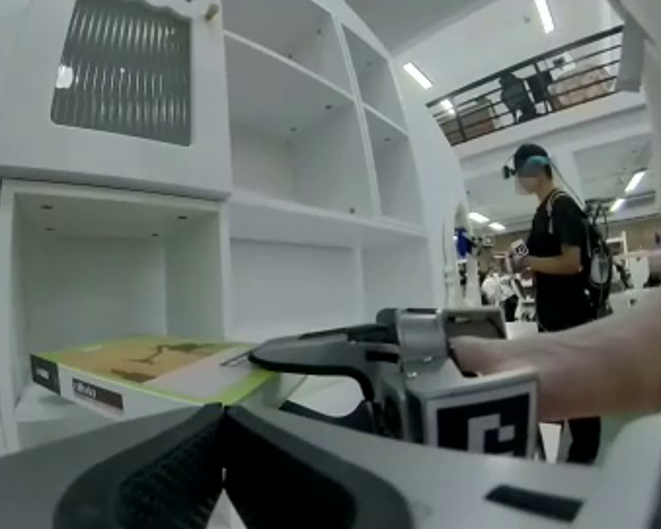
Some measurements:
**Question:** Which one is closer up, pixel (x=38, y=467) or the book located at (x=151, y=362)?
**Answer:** Pixel (x=38, y=467)

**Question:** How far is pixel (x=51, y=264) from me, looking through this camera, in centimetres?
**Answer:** 34 centimetres

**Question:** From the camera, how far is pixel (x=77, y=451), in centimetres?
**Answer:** 5 centimetres

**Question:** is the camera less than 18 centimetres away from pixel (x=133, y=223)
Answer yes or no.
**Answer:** No

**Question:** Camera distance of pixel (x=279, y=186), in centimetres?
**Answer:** 81 centimetres

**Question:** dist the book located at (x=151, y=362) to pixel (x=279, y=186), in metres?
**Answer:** 0.67 metres

